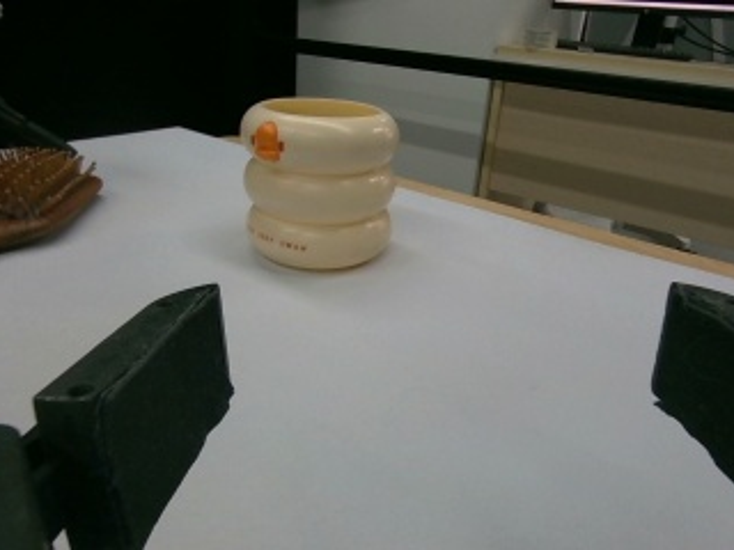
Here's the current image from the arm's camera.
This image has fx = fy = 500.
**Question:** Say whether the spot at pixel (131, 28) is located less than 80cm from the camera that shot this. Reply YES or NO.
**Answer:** NO

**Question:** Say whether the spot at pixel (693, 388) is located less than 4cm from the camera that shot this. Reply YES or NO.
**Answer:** NO

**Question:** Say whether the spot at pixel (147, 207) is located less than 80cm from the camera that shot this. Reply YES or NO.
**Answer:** YES

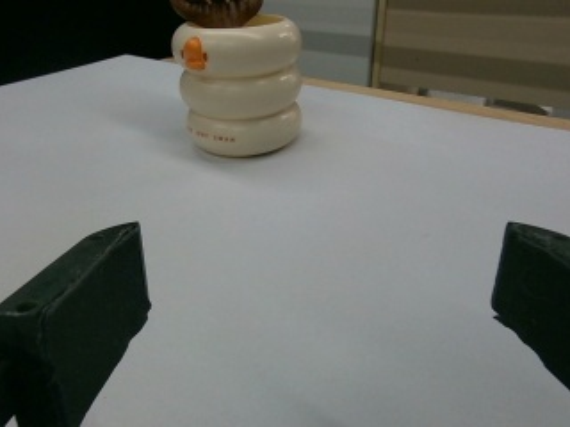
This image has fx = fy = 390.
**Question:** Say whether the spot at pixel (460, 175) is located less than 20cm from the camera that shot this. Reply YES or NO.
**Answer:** NO

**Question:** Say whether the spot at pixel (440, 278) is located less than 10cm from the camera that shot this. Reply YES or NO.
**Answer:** NO

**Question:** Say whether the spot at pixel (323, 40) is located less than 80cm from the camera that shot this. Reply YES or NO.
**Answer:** NO

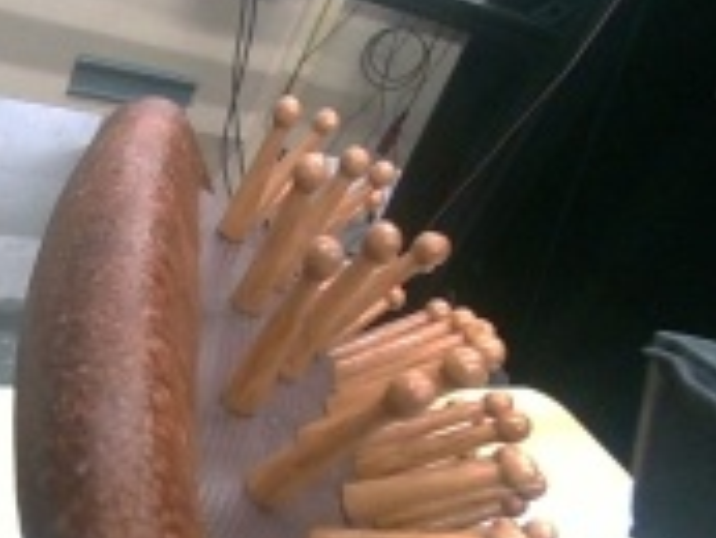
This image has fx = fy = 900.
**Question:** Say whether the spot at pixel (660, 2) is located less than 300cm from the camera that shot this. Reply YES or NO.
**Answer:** YES

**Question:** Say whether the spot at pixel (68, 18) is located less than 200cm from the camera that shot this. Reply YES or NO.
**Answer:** YES

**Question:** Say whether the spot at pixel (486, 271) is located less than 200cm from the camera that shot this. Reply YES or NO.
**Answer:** YES

